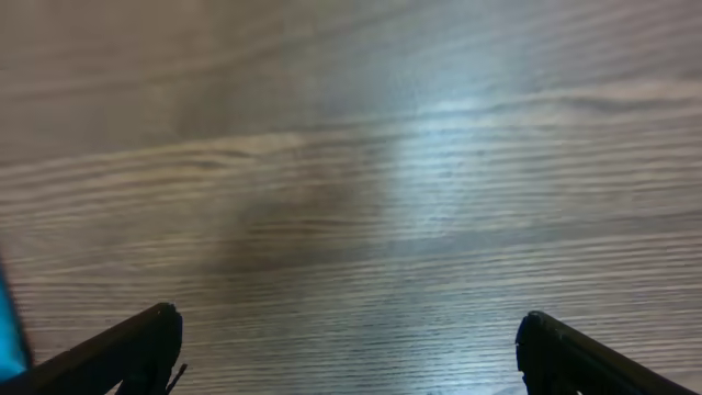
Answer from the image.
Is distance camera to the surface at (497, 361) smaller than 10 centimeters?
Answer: No.
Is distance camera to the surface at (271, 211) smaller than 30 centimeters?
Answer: Yes.
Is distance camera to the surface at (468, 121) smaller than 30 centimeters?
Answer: Yes.
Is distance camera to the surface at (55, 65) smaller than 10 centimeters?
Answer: No.
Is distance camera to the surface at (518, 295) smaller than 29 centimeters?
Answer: Yes.
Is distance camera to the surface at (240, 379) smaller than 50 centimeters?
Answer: Yes.
